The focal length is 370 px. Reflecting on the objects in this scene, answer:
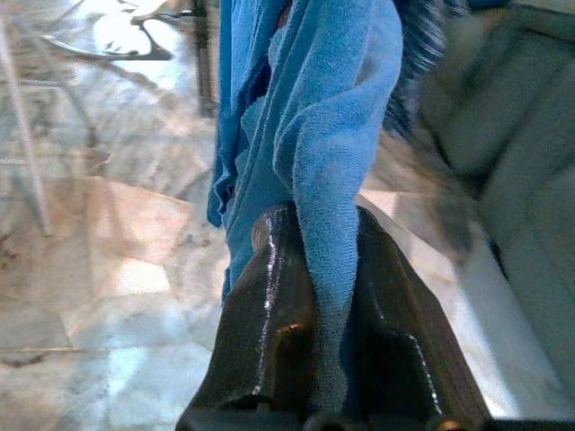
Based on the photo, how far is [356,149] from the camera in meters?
0.077

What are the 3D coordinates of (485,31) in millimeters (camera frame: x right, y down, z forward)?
(489, -447, 897)

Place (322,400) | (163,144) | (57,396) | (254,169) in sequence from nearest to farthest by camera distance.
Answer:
(322,400) < (254,169) < (57,396) < (163,144)

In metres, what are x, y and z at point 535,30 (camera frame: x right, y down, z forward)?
(0.544, -0.402, 0.801)

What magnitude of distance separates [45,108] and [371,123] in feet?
4.543

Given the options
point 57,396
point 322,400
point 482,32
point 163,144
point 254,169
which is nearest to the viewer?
point 322,400

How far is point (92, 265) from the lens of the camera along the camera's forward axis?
2.881ft

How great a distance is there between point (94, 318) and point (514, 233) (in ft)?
3.253

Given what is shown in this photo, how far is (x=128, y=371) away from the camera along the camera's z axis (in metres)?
0.763

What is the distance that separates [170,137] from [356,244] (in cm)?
116.3

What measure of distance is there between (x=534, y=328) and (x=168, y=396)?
0.817m

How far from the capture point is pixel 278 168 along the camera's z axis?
0.085 metres

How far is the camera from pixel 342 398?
6.5 cm

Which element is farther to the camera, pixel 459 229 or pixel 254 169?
pixel 459 229

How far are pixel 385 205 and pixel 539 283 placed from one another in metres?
0.414

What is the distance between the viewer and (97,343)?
0.790m

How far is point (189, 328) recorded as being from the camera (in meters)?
0.816

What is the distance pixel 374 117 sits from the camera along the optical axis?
8.5 centimetres

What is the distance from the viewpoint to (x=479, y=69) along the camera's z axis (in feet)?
3.070

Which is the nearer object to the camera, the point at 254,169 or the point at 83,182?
the point at 254,169

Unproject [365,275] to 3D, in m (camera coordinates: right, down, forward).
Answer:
(0.014, 0.011, 0.065)

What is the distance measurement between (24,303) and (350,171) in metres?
0.990

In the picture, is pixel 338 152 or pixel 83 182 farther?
pixel 83 182
